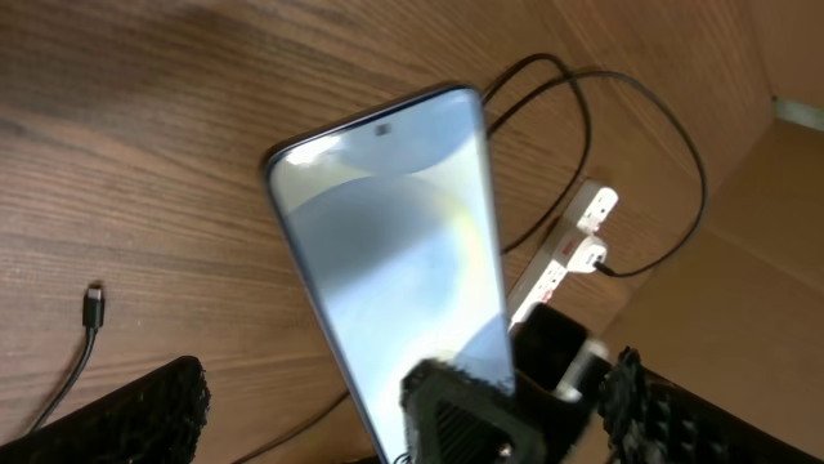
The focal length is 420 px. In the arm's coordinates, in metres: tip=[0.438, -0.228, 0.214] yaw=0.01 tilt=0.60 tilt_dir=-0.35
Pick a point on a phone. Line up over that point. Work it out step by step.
Phone: pixel (379, 184)
Going straight down, the gripper lands at: (329, 266)
Error right in the picture ≈ 0.019 m
Error up in the picture ≈ 0.021 m
Picture right, in the arm's axes = (cos(yaw), sin(yaw)) = (cos(0.01), sin(0.01)) = (1.000, 0.010)
Picture up, in the arm's axes = (-sin(yaw), cos(yaw)) = (-0.010, 1.000)
Move = error right * picture right + error up * picture up = 0.019 * (1.000, 0.010) + 0.021 * (-0.010, 1.000) = (0.019, 0.021) m
New position = tip + move = (0.438, -0.228) + (0.019, 0.021) = (0.457, -0.207) m
Length of the move = sqrt(0.019^2 + 0.021^2) = 0.028 m
Lined up before moving (within 0.02 m)? 0.028 >= 0.02, so no
